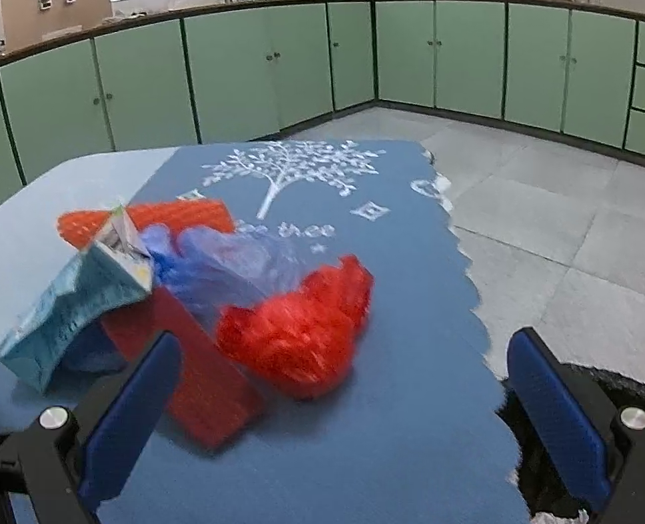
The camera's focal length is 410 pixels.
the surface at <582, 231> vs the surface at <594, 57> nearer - The surface at <582, 231>.
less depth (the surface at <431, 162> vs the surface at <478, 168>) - The surface at <431, 162>.
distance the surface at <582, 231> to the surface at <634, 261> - 0.227m.
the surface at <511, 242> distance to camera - 1.173m.
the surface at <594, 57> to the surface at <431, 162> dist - 1.846m.
